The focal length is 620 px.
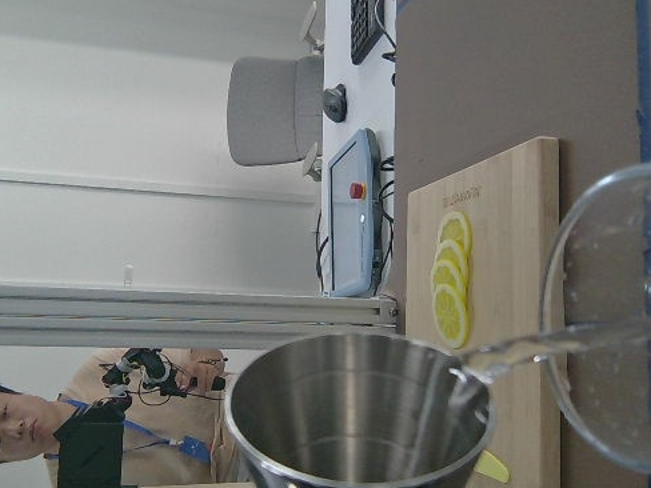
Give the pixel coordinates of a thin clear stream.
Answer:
[518,350]

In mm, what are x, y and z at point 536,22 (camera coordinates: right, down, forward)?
(169, -178, 509)

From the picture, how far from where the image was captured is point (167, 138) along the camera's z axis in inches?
104.25

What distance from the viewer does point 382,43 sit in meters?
1.146

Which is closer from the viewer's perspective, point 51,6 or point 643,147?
point 643,147

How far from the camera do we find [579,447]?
0.430 m

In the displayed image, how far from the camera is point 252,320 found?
0.682 metres

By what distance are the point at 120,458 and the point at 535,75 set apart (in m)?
1.067

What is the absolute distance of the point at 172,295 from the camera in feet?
2.165

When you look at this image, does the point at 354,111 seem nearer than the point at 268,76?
Yes

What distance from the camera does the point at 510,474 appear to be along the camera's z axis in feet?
1.559

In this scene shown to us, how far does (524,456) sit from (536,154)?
0.225 m

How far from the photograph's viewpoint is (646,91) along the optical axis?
0.394 metres

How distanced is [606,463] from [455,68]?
0.399 meters

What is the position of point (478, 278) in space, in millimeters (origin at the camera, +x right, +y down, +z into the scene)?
(131, 29, 538)

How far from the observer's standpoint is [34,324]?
61.7cm

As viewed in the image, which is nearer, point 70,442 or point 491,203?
point 491,203

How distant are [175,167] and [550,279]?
2355 millimetres
